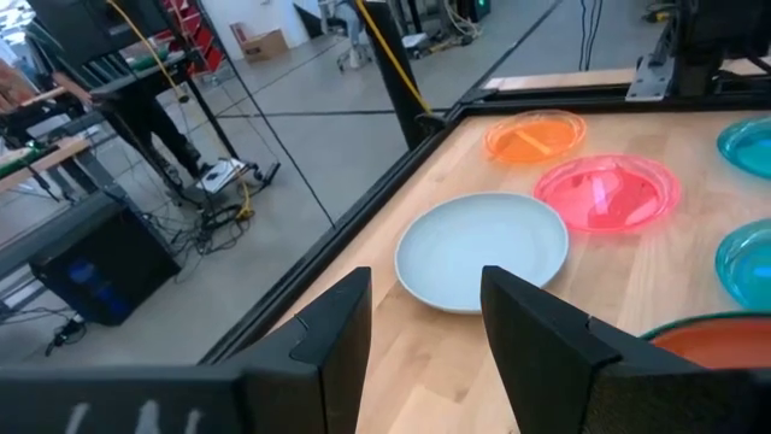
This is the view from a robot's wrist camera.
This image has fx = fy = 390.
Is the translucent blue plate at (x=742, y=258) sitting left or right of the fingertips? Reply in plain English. right
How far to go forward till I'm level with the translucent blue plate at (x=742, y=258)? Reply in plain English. Something like 23.3 cm.
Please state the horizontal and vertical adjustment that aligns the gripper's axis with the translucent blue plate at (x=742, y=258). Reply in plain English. You'd move 32.0 cm right and 10.1 cm down.
